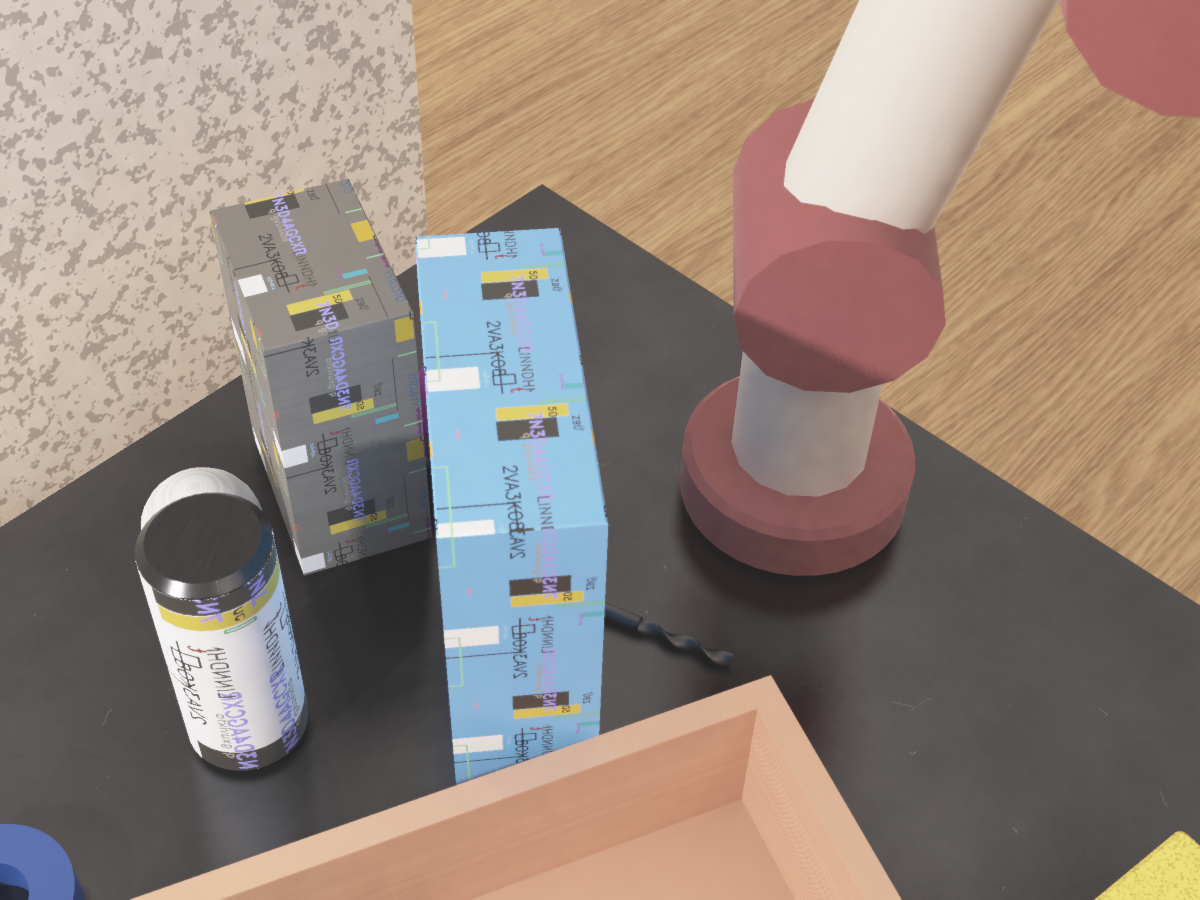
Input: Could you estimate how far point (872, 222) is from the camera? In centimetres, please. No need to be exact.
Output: roughly 66cm
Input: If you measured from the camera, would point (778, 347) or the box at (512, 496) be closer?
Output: the box at (512, 496)
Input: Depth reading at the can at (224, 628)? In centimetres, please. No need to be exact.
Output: roughly 64cm
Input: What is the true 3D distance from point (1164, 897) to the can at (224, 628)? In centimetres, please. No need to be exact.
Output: roughly 39cm
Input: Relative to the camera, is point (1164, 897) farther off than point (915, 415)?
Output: no
